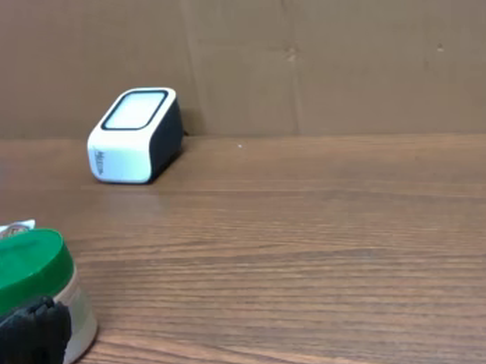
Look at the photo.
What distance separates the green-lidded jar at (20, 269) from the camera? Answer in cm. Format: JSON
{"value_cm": 29.4}
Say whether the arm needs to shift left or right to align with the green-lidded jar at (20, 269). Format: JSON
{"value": "left"}
